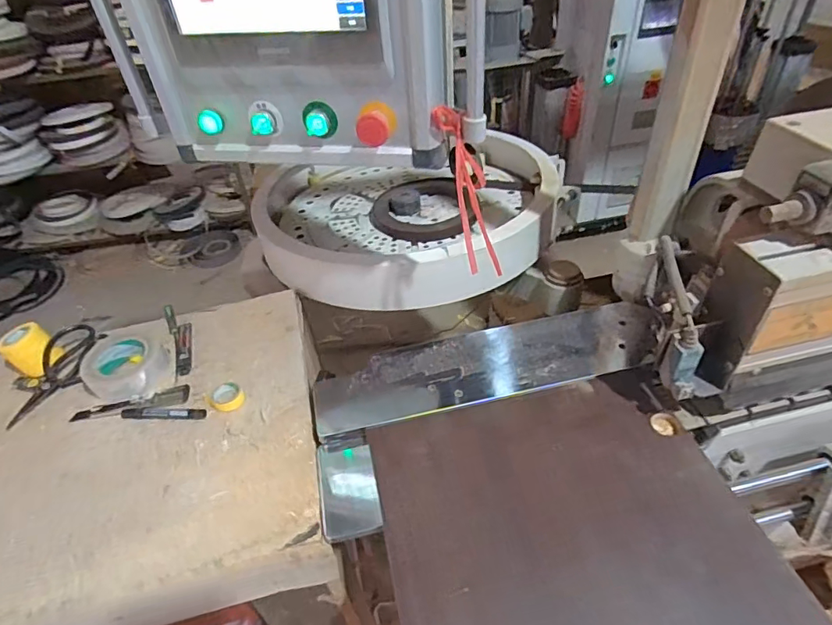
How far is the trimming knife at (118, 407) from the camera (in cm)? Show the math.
Edge pixels: (71, 422), (190, 392)
Real size parallel to the image plane ≈ 18.8 cm
Size in pixels = √((190 − 71)² + (422 − 392)²) = 123 px
Focal length ≈ 500 px
Distance = focal length × real size / size in pixels = 500 × 18.8 / 123 = 76.4 cm
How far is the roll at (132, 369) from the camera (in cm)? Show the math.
Edge pixels: (79, 369), (174, 369)
Real size parallel to the image plane ≈ 15.4 cm
Size in pixels = 174 − 79 = 95 px
Distance = focal length × real size / size in pixels = 500 × 15.4 / 95 = 81.1 cm
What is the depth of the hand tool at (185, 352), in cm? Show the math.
Edge pixels: (185, 323), (184, 375)
Real size parallel to the image plane ≈ 8.9 cm
Size in pixels = √((185 − 184)² + (375 − 323)²) = 52 px
Distance = focal length × real size / size in pixels = 500 × 8.9 / 52 = 85.6 cm
